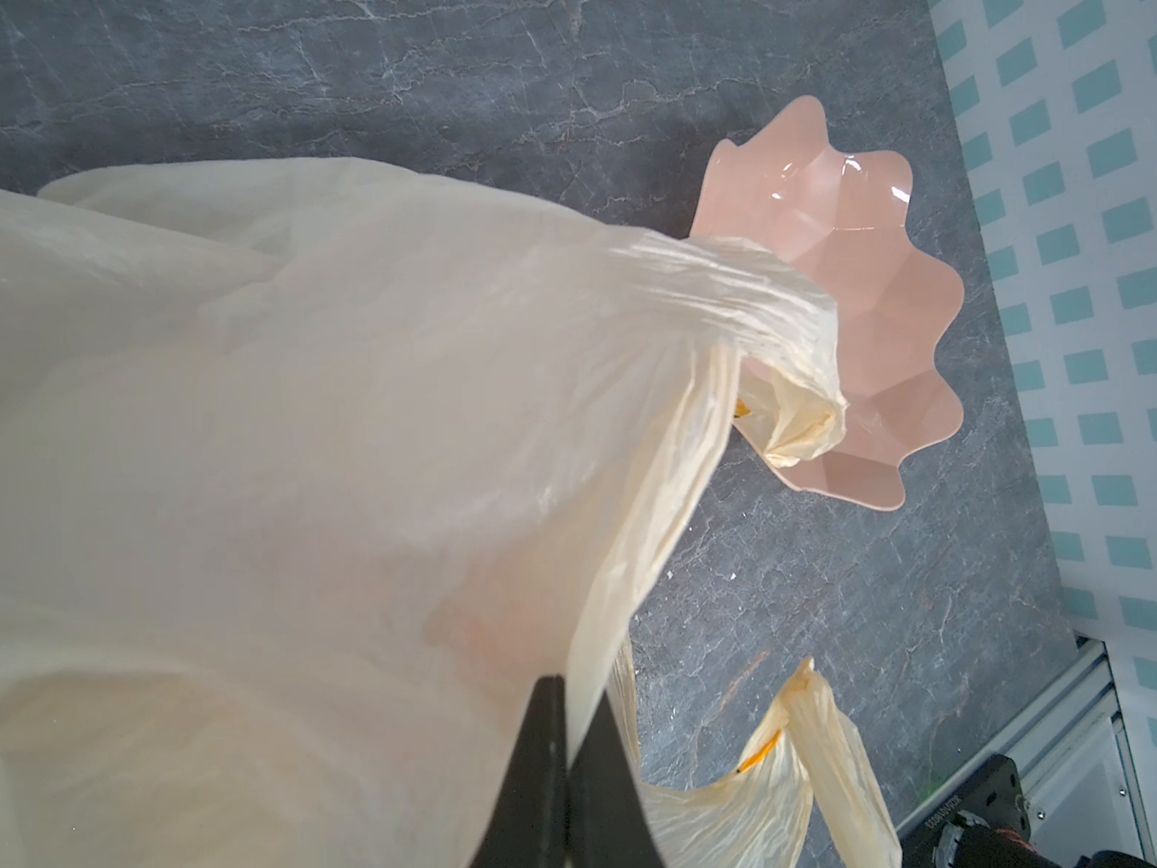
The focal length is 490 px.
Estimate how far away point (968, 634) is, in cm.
44.7
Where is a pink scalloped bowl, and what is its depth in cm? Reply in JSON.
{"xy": [817, 203], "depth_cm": 37.5}
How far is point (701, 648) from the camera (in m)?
0.328
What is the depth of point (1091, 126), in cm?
47.7
